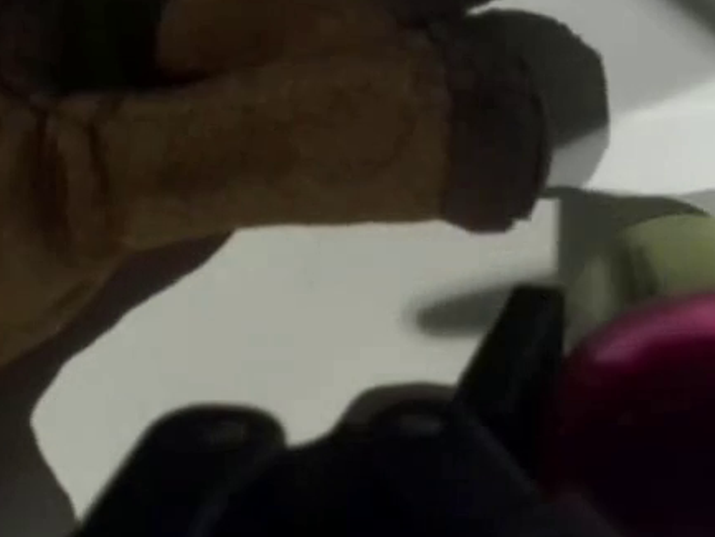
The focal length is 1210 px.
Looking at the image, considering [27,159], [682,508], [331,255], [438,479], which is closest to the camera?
[438,479]

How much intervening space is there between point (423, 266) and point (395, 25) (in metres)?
0.053

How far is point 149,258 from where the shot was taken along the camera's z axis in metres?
0.229

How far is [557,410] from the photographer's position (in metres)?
0.143

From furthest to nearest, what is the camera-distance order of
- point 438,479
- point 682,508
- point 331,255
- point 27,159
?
point 331,255 > point 27,159 > point 682,508 > point 438,479

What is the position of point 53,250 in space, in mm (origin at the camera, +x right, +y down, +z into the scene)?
(-42, -3, 176)

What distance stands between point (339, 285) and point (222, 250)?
0.022 metres

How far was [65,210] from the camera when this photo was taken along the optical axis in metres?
0.175

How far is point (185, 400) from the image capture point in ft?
0.782

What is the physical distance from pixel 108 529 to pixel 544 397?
0.063 meters

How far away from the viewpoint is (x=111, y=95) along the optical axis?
0.577 ft

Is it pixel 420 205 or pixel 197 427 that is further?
pixel 420 205

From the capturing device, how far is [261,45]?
0.182 meters

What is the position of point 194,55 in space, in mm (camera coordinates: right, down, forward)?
(-25, -33, 188)

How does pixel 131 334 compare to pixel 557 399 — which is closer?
pixel 557 399

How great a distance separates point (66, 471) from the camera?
0.824 ft

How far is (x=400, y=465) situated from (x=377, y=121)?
0.221ft

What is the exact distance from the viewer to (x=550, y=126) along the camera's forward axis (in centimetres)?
20.2

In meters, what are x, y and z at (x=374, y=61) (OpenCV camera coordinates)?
(0.003, -0.030, 0.174)

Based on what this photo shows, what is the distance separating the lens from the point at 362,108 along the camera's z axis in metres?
0.173

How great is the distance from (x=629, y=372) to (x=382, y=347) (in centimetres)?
9.0

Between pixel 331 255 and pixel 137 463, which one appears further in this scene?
pixel 331 255
